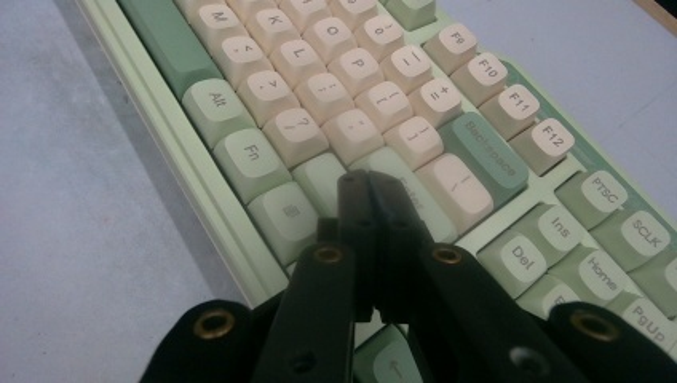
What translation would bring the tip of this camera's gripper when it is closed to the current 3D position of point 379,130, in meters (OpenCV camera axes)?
(0.007, -0.029, 0.018)

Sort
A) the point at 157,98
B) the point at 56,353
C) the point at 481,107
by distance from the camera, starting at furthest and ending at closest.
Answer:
the point at 481,107, the point at 157,98, the point at 56,353

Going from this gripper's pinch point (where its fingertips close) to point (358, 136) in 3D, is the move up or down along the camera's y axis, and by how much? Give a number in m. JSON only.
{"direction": "up", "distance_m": 0.026}

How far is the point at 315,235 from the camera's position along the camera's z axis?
0.099 metres

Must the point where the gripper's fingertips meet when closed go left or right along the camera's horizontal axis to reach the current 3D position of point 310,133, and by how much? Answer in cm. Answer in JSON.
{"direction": "left", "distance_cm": 1.8}

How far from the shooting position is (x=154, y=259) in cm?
11.6

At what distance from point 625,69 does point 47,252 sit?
1.129ft

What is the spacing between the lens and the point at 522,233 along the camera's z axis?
0.120 m

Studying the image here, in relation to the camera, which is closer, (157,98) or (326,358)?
(326,358)

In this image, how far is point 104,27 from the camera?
0.428 feet

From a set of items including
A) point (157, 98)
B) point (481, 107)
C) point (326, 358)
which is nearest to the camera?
point (326, 358)

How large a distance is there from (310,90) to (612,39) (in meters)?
0.267

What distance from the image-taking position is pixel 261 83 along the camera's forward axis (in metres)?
0.123

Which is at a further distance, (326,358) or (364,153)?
(364,153)

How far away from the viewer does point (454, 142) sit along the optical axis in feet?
0.424

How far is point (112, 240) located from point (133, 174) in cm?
2.5

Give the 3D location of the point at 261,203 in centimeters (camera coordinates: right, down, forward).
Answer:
(-2.3, 0.4, 10.5)

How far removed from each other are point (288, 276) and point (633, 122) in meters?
0.244

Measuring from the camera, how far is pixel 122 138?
13.3 cm

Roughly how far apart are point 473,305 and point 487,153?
82 millimetres

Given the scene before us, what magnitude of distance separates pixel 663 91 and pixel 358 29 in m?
0.243

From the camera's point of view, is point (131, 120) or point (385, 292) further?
point (131, 120)

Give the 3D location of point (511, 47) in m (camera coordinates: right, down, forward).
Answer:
(0.113, -0.094, 0.224)

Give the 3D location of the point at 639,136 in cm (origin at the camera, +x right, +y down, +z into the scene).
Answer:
(18.8, -3.4, 21.5)

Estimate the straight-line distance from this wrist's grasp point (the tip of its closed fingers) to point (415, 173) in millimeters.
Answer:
27

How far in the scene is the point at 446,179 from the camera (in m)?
0.121

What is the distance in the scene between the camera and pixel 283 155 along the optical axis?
0.382 ft
